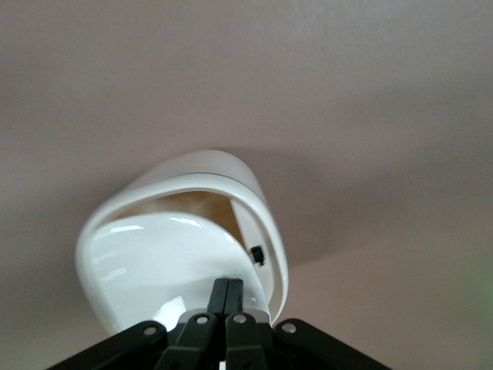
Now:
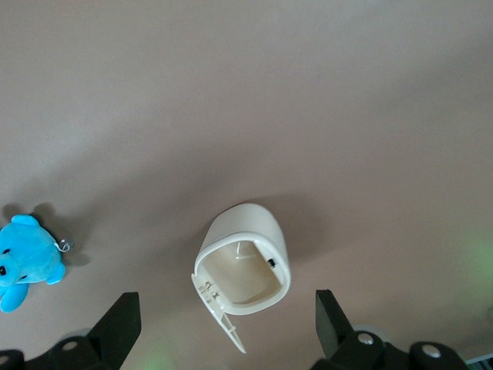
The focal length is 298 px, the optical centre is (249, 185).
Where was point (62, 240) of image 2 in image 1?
out of view
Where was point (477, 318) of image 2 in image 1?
out of view
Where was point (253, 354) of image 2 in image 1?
out of view
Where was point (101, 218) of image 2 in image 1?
out of view
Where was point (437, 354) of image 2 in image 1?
on the gripper
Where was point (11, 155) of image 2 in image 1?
out of view
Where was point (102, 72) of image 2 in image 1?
out of view
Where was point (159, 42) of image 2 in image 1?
out of view
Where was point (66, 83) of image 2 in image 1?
out of view
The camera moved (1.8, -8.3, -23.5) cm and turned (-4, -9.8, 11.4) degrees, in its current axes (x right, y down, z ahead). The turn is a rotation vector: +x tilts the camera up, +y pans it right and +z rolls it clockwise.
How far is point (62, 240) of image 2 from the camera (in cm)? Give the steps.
Match in image 1: out of view, so can't triangulate
Estimated depth ≈ 57.5 cm
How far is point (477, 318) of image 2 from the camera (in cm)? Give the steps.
Match in image 1: out of view, so can't triangulate
Estimated depth ≈ 60.8 cm
